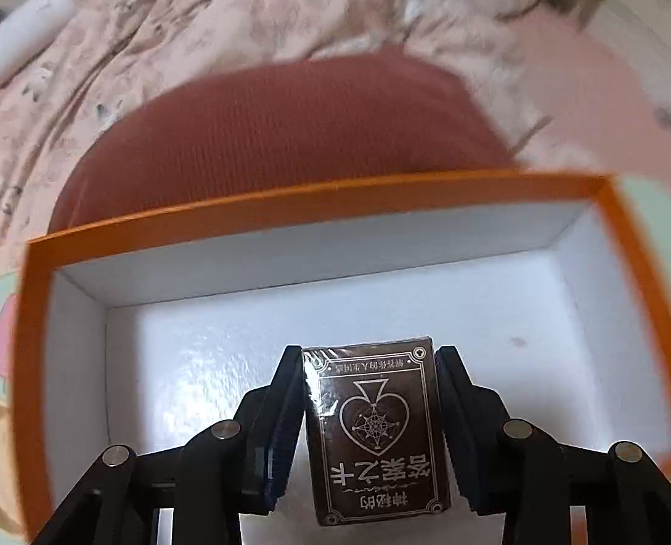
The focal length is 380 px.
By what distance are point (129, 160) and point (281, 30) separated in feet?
0.870

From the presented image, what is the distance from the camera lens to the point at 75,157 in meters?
0.354

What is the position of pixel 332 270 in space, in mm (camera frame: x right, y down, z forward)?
(-1, -1, 165)

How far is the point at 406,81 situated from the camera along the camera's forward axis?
0.739 feet

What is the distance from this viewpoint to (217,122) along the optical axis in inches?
7.70

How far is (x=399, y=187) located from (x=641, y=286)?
0.104 m

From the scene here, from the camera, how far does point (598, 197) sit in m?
0.133

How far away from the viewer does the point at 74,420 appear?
4.86 inches

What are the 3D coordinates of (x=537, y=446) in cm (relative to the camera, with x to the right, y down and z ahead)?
(4.3, 3.9, 6.8)

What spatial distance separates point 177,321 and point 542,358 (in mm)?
171

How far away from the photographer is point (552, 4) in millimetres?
649

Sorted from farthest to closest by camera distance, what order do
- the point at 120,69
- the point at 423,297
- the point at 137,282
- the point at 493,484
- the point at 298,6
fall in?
the point at 120,69
the point at 298,6
the point at 423,297
the point at 137,282
the point at 493,484

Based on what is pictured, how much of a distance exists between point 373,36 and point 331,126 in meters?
0.267

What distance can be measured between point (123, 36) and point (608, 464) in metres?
0.766

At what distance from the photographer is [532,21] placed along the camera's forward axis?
2.005 feet

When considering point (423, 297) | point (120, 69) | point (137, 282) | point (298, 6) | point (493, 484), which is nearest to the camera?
point (493, 484)

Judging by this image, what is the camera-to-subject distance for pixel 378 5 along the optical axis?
368 millimetres

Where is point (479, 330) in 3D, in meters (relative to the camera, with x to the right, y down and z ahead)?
(0.065, 0.027, 0.164)

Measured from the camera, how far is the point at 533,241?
169mm

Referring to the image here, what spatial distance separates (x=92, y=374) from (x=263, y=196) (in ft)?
0.381

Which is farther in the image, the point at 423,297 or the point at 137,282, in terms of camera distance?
the point at 423,297

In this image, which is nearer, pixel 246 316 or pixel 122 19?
pixel 246 316
